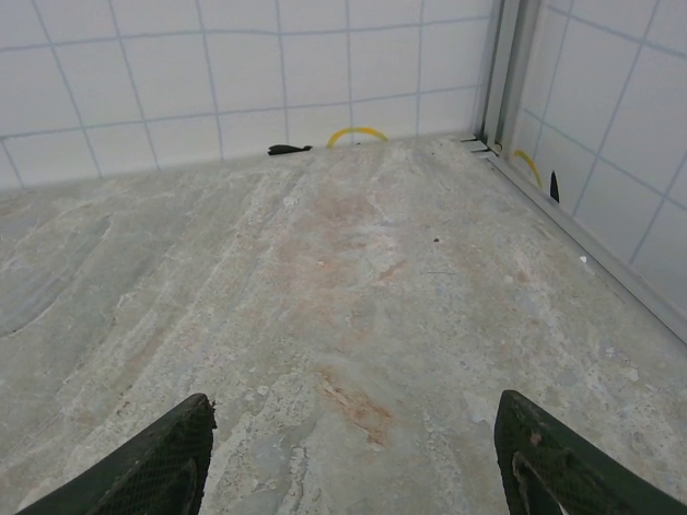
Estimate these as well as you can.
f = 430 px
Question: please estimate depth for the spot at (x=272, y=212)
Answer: Depth: 36.0 centimetres.

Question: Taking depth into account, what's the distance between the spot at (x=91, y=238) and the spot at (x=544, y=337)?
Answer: 33.8 centimetres or so.

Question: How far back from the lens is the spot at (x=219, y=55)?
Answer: Around 41.8 centimetres.

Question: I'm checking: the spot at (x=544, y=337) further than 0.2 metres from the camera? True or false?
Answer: true

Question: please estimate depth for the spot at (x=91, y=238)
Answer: Roughly 34.1 centimetres from the viewpoint.

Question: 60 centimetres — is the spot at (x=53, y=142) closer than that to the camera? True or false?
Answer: true

